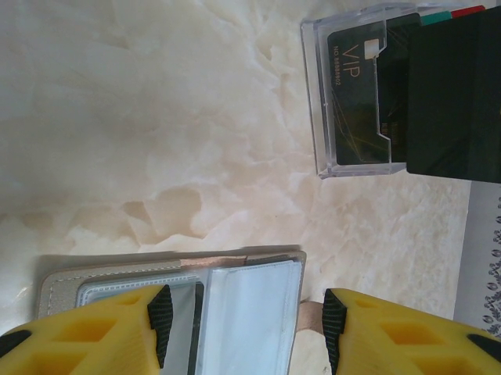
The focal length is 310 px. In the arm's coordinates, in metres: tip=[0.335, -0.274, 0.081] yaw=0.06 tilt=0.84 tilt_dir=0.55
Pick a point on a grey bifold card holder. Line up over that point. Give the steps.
Grey bifold card holder: pixel (236, 298)
Spot straight below the gripper: (145, 253)
Error right in the picture ≈ 0.046 m
Error up in the picture ≈ -0.033 m
Picture right, in the arm's axes = (cos(yaw), sin(yaw)) = (cos(0.06), sin(0.06)) = (0.998, 0.060)
Picture up, in the arm's axes = (-sin(yaw), cos(yaw)) = (-0.060, 0.998)
Move = error right × picture right + error up × picture up = 0.046 × (0.998, 0.060) + (-0.033) × (-0.060, 0.998) = (0.048, -0.030) m
New position = tip + move = (0.335, -0.274) + (0.048, -0.030) = (0.383, -0.304) m
Length of the move = √(0.048² + (-0.030)²) = 0.057 m
Lined up before the move (within 0.02 m)? 0.057 ≥ 0.02, so no
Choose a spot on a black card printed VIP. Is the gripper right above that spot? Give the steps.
Black card printed VIP: pixel (394, 58)
Spot straight below the gripper: (145, 253)
Error right in the picture ≈ 0.141 m
Error up in the picture ≈ 0.108 m
Picture right, in the arm's axes = (cos(yaw), sin(yaw)) = (cos(0.06), sin(0.06)) = (0.998, 0.060)
Picture up, in the arm's axes = (-sin(yaw), cos(yaw)) = (-0.060, 0.998)
Move = error right × picture right + error up × picture up = 0.141 × (0.998, 0.060) + 0.108 × (-0.060, 0.998) = (0.134, 0.116) m
New position = tip + move = (0.335, -0.274) + (0.134, 0.116) = (0.469, -0.158) m
Length of the move = √(0.134² + 0.116²) = 0.177 m
Lined up (within 0.02 m)? 0.177 ≥ 0.02, so no
